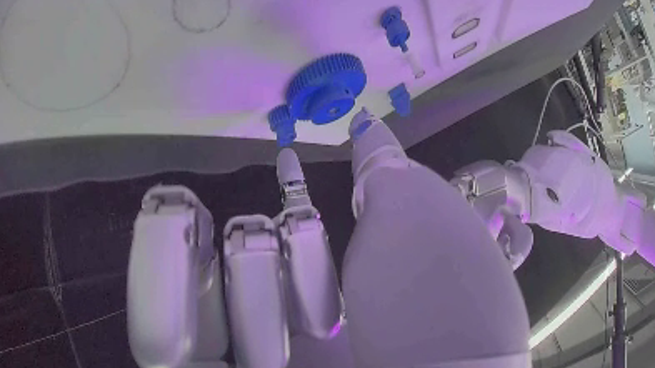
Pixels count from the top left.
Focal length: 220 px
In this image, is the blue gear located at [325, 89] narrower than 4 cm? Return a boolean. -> False
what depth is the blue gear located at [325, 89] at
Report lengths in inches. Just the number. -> 5.6
